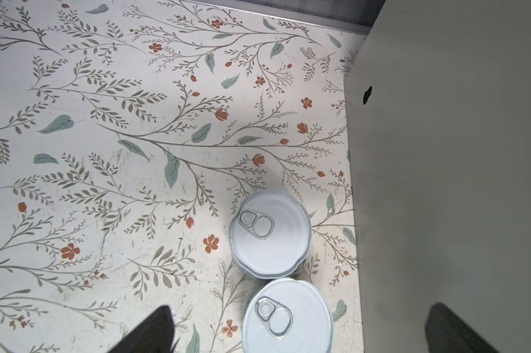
Question for the scene: gripper goes 0.06 m ahead in its facing direction — is the can @ (288, 322) still beyond it? (Y/N)
Y

how much sideways and how much vertical for the gripper to target the can @ (288, 322)
left 0.008 m, down 0.113 m

